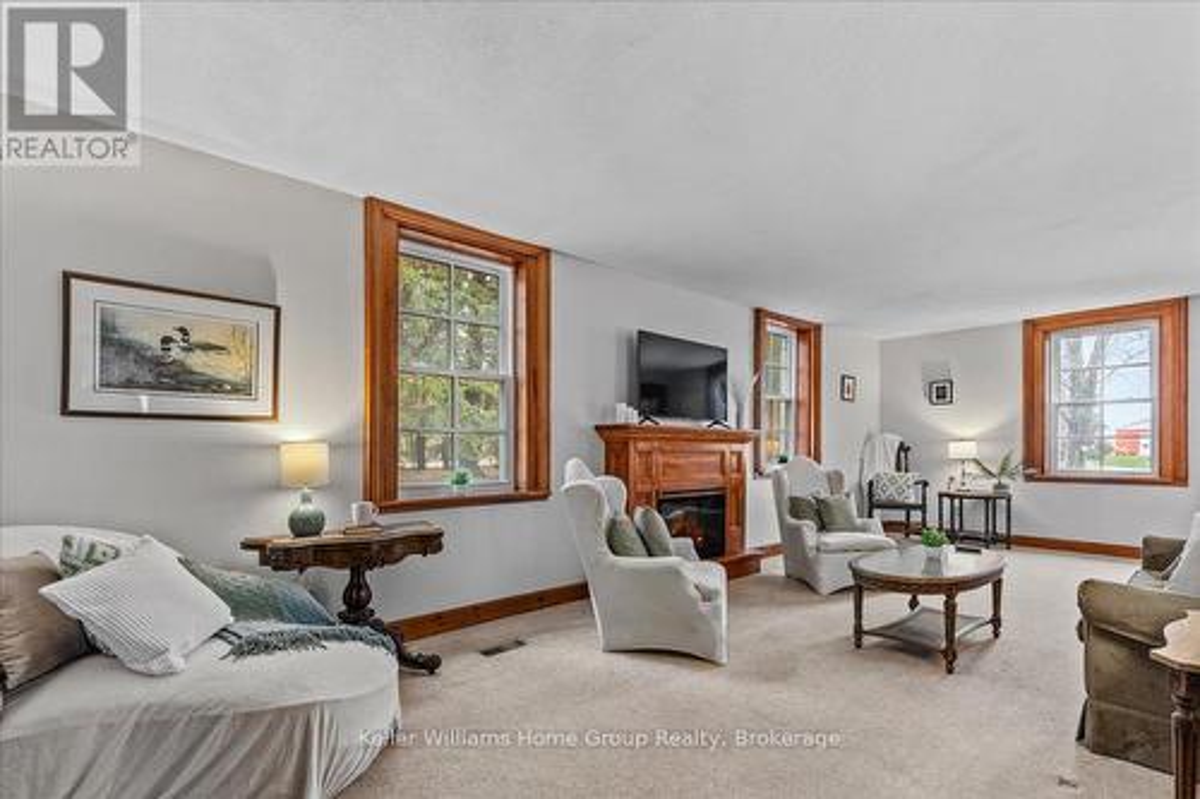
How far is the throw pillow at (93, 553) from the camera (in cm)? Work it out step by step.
Edge pixels: (59, 569), (120, 546)
Real size ≈ 22.7 cm
Apparent size = √((120 − 59)² + (569 − 546)²) = 65 px
Focal length ≈ 650 px
Distance from the camera = focal length × real size / apparent size = 650 × 22.7 / 65 = 227.0 cm
